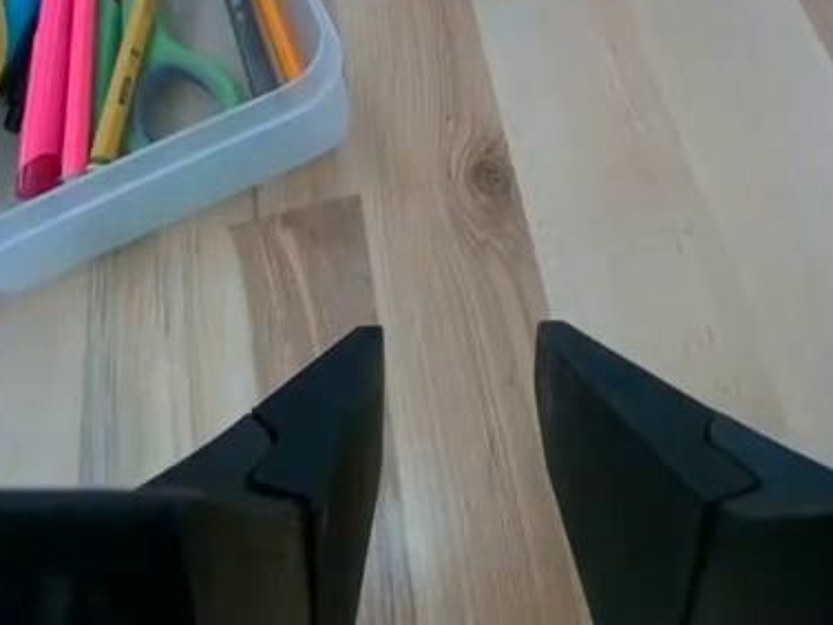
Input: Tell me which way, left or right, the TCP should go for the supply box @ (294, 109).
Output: left
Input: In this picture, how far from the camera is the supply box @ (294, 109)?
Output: approximately 18.5 centimeters
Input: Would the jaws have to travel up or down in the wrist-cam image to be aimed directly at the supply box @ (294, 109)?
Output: up
